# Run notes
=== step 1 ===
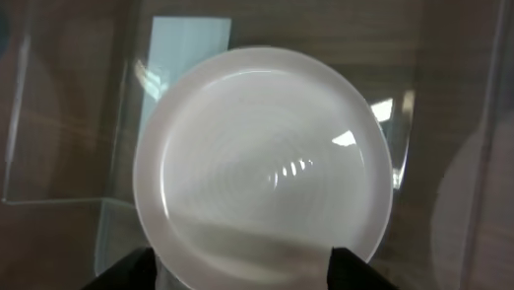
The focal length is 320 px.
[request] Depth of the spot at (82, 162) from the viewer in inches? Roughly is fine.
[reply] Around 12 inches
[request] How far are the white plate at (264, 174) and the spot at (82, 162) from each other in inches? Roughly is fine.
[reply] Around 7 inches
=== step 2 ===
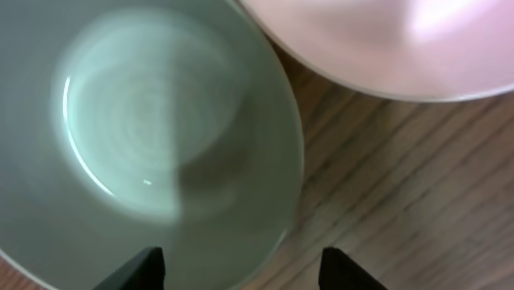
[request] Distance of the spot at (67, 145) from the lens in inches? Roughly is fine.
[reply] Around 6 inches
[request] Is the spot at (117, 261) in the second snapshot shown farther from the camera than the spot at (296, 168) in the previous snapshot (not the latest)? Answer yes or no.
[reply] No
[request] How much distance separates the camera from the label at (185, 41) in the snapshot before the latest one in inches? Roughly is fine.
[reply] Around 11 inches
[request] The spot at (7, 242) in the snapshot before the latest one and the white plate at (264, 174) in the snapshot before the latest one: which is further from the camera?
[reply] The spot at (7, 242) in the snapshot before the latest one
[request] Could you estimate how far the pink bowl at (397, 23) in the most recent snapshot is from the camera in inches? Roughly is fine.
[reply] Around 5 inches
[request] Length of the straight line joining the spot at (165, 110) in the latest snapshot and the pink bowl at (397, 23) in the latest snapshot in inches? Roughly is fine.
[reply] Around 4 inches
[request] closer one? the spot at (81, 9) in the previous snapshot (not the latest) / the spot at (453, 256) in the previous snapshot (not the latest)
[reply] The spot at (453, 256) in the previous snapshot (not the latest)
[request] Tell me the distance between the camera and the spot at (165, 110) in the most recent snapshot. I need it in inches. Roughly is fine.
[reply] Around 6 inches
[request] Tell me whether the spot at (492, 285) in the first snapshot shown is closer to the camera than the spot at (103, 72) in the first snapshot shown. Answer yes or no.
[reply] Yes
